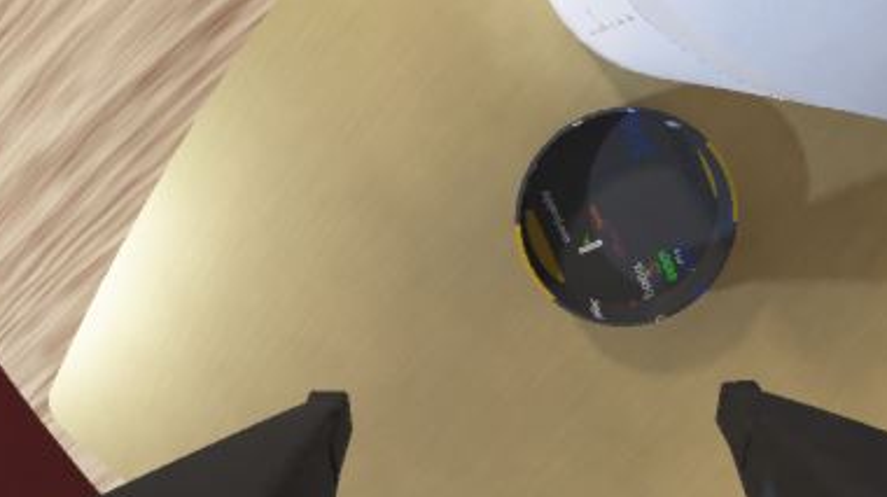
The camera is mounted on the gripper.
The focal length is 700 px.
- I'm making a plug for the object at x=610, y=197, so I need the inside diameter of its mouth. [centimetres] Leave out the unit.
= 5.1
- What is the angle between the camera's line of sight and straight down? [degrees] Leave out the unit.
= 17
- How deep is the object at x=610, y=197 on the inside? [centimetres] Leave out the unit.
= 1.0
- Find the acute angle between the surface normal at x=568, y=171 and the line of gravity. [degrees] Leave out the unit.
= 0
